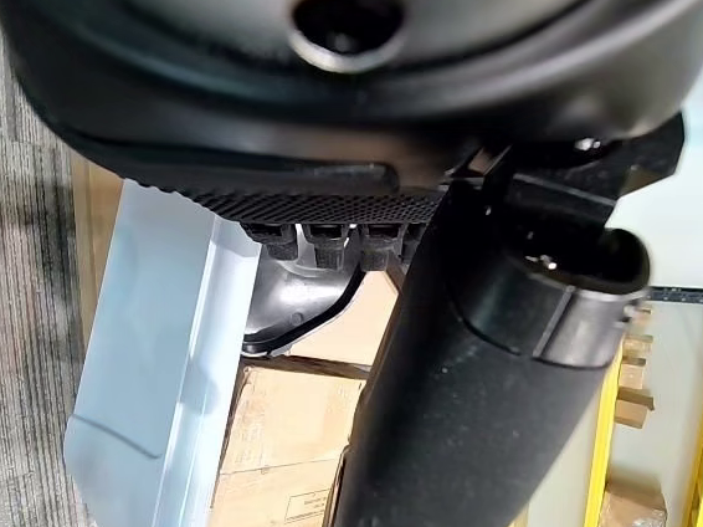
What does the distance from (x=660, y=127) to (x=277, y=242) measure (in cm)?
13.3

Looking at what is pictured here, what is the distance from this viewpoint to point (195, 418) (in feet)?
0.74

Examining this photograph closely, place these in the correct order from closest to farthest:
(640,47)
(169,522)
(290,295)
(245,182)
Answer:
(640,47) → (245,182) → (169,522) → (290,295)

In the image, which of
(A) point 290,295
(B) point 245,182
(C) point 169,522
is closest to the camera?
(B) point 245,182

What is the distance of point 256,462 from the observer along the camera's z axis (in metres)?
0.35

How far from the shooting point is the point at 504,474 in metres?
0.07

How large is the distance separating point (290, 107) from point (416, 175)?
0.074 ft

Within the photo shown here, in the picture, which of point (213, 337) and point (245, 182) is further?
point (213, 337)

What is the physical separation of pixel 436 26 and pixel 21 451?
2.336ft

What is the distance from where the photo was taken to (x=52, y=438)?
0.53 m

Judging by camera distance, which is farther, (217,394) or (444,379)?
(217,394)

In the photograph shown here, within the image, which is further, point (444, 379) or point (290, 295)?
point (290, 295)

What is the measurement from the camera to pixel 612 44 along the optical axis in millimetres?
42

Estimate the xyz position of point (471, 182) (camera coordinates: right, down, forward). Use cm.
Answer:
(2.2, -1.5, 6.8)

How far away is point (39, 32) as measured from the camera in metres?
0.05

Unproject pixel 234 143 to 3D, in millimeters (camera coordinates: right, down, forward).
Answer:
(-17, -17, 56)

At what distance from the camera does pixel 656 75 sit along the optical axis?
1.77 inches

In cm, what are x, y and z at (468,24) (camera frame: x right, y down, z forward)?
(1.3, -2.6, 4.3)

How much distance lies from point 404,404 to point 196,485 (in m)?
0.22

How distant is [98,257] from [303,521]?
42.1 cm

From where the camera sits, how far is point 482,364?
6.3 centimetres

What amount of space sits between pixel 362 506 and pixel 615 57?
90 millimetres

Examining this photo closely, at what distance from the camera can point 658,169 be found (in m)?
0.06
